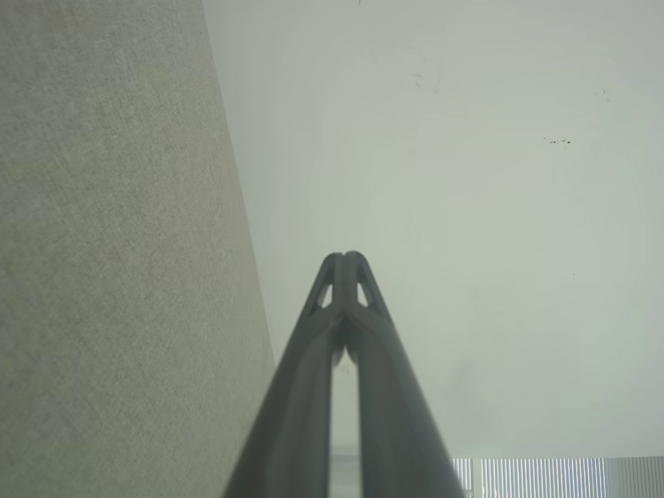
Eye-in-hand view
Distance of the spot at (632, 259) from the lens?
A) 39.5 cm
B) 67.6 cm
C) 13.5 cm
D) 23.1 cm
B
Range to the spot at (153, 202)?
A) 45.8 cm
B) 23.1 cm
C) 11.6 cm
B
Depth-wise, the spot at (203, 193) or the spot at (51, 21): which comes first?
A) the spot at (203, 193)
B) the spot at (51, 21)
B
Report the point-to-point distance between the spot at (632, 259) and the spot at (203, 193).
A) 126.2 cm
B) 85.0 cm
B
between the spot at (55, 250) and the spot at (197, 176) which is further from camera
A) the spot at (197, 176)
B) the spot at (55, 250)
A
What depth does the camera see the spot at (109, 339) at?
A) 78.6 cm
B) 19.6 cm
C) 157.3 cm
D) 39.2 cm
B
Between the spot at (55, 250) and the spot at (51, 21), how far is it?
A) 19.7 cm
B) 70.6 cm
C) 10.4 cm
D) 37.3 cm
C
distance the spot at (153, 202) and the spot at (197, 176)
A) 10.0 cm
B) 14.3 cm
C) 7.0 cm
C
